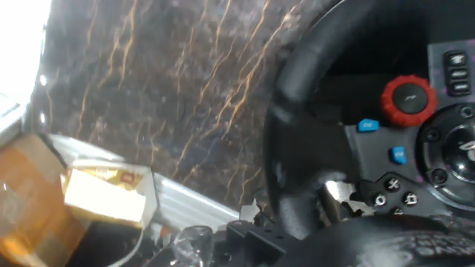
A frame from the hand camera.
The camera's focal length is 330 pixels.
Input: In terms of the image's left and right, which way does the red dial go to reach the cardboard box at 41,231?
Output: left
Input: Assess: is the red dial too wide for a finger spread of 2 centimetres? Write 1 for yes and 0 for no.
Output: 1
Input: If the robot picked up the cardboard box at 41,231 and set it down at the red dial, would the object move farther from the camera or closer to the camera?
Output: closer
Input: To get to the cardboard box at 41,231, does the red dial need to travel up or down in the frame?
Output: down
